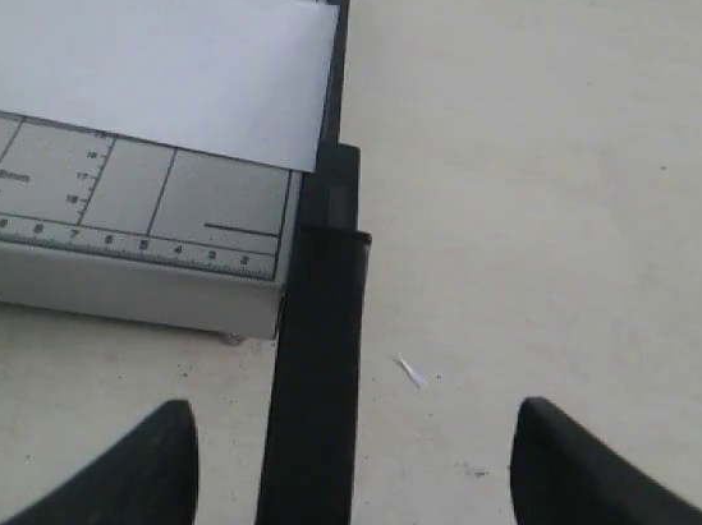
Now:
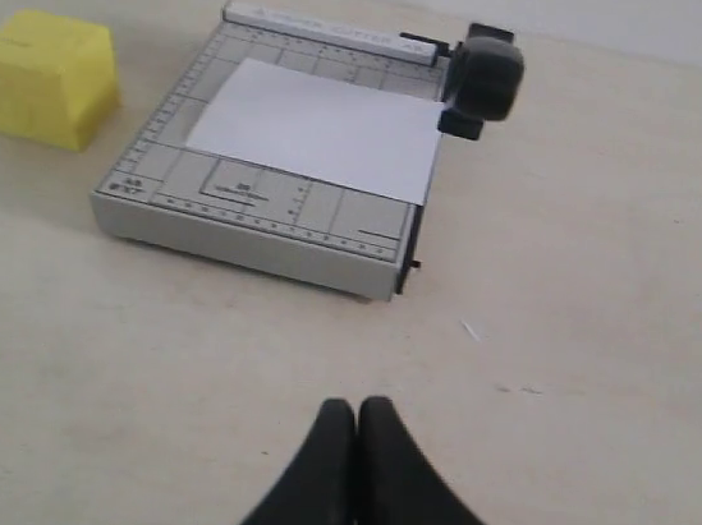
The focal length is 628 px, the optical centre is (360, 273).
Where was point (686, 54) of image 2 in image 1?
out of view
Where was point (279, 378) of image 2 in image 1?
hidden
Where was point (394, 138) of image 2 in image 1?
[258, 58]
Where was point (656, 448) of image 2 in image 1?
out of view
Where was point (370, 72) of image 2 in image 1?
out of view
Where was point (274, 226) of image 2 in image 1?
[39, 230]
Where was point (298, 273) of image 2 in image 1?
[104, 308]
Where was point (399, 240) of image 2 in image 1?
[279, 237]
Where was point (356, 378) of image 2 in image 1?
[223, 495]
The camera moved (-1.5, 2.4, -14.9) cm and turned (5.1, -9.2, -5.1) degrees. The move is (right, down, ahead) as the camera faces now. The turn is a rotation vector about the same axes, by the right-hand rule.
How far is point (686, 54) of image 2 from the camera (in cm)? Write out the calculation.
In image 1: out of view, so can't triangulate
Depth ~ 58.8 cm
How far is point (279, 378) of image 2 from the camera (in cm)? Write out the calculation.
In image 1: hidden, so can't triangulate
Depth ~ 33.0 cm
